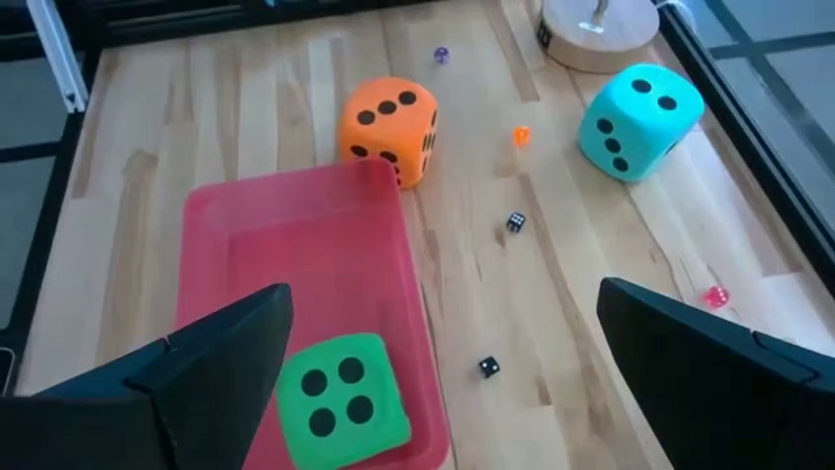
[INFO] in-plane offset from the tool axis to the orange die: 3.4 centimetres to the left and 1.3 centimetres up
[INFO] the orange die ahead of fingertips along the approach axis: 29.8 centimetres
